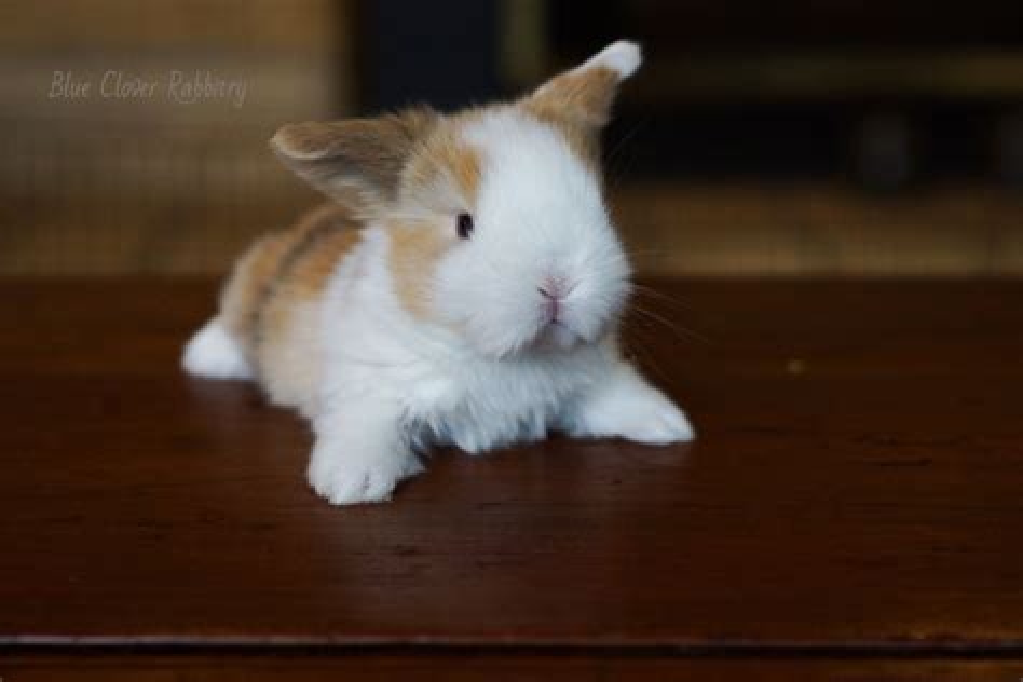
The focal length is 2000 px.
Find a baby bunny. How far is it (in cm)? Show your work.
Pixel: (443, 288)
Endpoints: (266, 391), (637, 63)
Apparent size = √((637 − 266)² + (391 − 63)²) = 495 px
Physical size ≈ 11.5 cm
Distance = focal length × physical size / apparent size = 2000 × 11.5 / 495 = 46.5 cm
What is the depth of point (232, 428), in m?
0.496
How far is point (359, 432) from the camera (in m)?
0.458
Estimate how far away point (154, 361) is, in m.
0.549
